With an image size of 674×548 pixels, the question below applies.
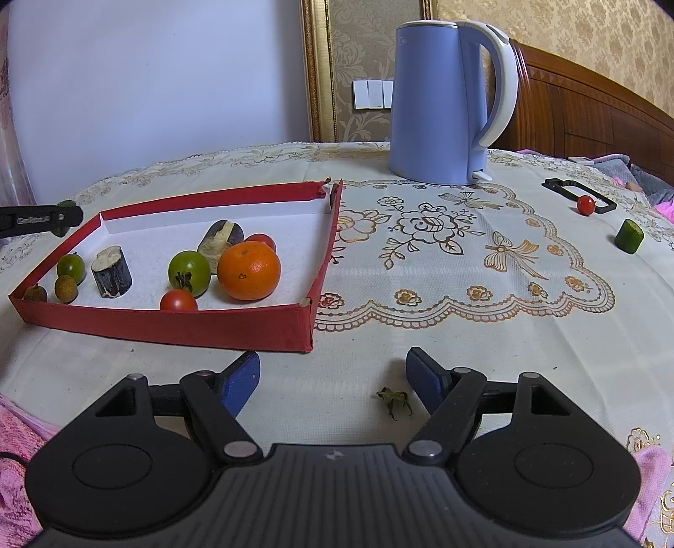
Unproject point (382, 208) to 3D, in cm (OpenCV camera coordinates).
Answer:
(5.3, -8.0, 33.4)

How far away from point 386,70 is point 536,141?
55.5 cm

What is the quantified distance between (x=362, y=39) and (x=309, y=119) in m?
0.298

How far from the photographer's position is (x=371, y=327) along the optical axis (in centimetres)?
19.1

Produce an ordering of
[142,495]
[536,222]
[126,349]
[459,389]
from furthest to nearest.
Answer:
[536,222] → [126,349] → [459,389] → [142,495]

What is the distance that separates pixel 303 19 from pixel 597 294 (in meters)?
0.929

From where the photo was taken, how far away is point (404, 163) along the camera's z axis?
41.3cm

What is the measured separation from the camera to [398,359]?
168mm

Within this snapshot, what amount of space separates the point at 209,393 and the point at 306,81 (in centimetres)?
92.7

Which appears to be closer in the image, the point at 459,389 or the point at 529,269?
the point at 459,389

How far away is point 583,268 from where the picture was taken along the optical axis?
22.1cm

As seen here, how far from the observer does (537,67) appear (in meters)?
0.727

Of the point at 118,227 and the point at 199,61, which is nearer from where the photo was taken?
the point at 118,227

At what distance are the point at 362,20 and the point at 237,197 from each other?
770 mm

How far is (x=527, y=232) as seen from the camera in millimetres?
276

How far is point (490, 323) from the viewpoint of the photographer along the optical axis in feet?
0.598

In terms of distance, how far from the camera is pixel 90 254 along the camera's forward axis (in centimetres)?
30.6

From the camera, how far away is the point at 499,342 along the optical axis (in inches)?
6.63

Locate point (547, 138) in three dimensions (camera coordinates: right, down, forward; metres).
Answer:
(0.744, -0.498, 0.826)

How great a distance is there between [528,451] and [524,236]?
10.90 inches

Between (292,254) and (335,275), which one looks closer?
(335,275)

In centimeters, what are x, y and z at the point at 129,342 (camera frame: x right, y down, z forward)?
(-14.4, 4.3, 18.7)

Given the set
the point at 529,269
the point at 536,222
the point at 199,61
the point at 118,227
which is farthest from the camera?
the point at 199,61
